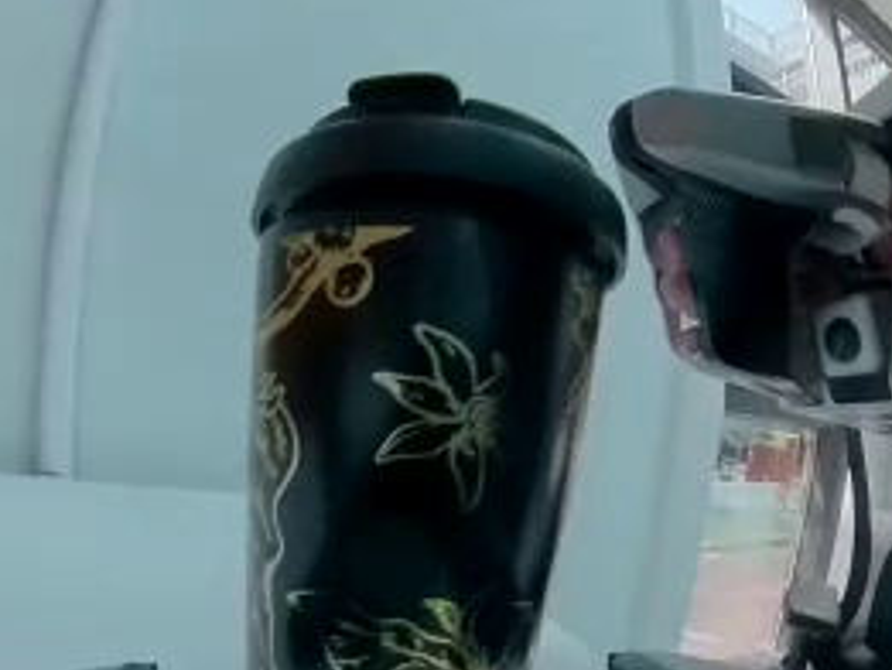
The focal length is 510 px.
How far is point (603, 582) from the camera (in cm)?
73.9
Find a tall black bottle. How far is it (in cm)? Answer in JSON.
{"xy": [422, 548], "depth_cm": 9.6}
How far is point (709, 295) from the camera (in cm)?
17.6
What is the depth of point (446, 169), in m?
0.086
